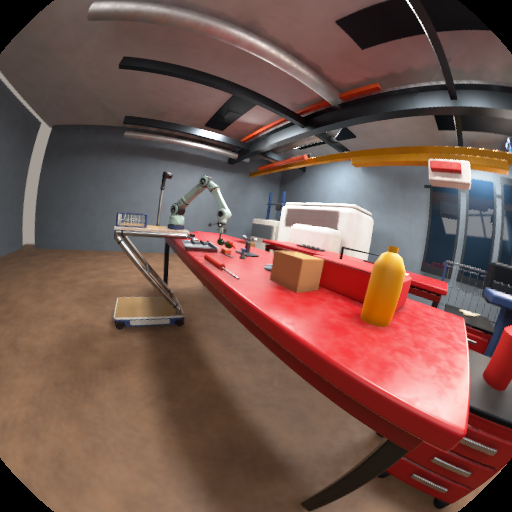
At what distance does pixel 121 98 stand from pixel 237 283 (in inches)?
180.49

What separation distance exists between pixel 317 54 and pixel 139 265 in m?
3.208

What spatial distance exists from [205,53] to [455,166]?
12.198 ft

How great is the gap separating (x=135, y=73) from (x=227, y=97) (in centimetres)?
179.3

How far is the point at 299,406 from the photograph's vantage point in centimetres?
102.2

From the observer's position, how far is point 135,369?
1.078m

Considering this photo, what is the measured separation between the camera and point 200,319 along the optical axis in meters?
2.062

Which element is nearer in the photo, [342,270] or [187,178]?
[342,270]

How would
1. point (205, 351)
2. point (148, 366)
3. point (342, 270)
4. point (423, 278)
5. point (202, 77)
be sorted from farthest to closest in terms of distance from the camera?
point (202, 77) > point (423, 278) > point (205, 351) > point (148, 366) > point (342, 270)

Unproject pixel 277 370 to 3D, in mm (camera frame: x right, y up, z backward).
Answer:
(174, -928, -1402)

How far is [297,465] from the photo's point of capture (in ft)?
1.873

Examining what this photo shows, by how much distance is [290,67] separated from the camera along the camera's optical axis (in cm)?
163.4

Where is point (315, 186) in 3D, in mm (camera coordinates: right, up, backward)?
(1813, 2118, -5552)

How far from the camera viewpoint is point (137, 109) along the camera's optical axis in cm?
298.8

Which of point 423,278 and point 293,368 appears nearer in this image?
point 293,368

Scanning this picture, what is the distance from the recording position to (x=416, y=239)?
3.145 meters

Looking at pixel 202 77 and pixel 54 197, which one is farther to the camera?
pixel 54 197

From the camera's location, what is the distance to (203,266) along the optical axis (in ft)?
3.254

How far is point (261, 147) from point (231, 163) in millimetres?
1798

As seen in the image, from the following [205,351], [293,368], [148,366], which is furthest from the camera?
[205,351]

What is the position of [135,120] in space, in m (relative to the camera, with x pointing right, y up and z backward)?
(-2.581, 2.903, -2.943)

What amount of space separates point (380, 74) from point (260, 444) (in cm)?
389.8

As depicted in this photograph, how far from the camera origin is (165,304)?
1.951 meters
